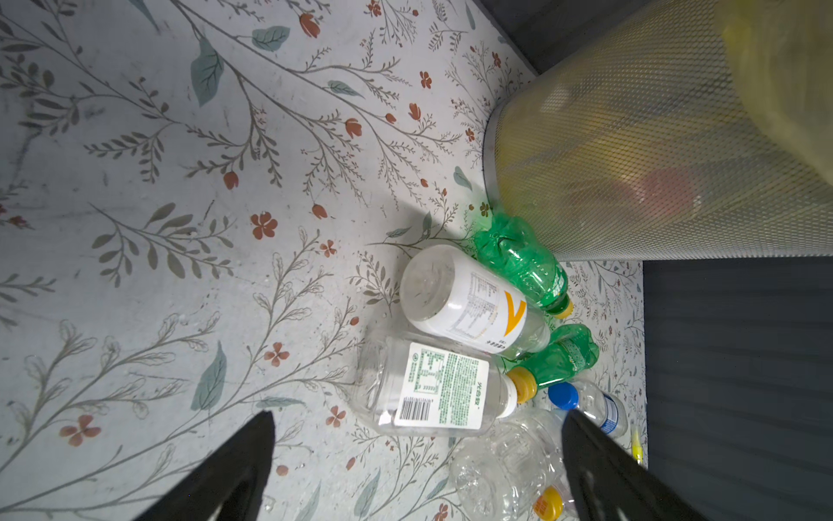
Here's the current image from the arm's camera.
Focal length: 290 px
If this photo were placed immediately to the right of another photo, would the blue cap @ (562, 393) be closer to the join than to this photo's outer edge?
A. yes
B. no

B.

To hide the blue cap @ (562, 393), which half of the photo should you cover, the right or left?
A. left
B. right

B.

